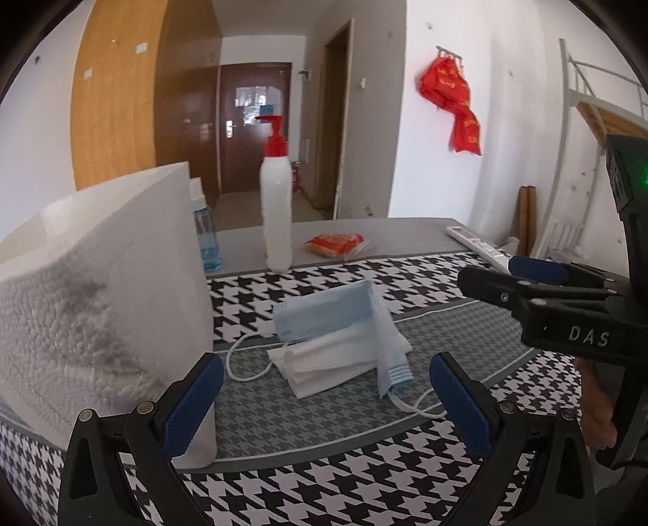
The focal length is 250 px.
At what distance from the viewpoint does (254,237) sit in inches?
16.22

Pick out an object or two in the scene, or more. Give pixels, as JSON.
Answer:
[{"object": "white foam box", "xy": [101, 308]}]

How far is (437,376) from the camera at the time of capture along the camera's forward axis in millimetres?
96

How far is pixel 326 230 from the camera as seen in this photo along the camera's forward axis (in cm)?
44.5

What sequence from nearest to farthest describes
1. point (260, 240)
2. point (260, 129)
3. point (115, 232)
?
point (115, 232)
point (260, 240)
point (260, 129)

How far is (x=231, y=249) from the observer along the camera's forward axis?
375 mm

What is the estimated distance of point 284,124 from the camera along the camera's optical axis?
305.7cm

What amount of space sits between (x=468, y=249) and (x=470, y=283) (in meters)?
0.364

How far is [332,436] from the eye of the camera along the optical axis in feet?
0.505

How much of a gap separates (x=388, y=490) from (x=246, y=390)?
0.435 feet

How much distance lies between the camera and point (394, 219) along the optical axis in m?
0.525

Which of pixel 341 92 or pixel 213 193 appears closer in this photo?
pixel 341 92

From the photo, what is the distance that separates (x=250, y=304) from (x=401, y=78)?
1.383 metres

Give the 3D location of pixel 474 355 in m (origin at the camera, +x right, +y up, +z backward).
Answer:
(0.153, -0.076, -0.216)

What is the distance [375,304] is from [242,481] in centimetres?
16.6

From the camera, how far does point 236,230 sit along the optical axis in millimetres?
430

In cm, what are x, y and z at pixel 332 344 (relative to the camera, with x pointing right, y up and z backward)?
(0.5, -5.0, -19.2)

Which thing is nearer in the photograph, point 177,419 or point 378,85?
point 177,419
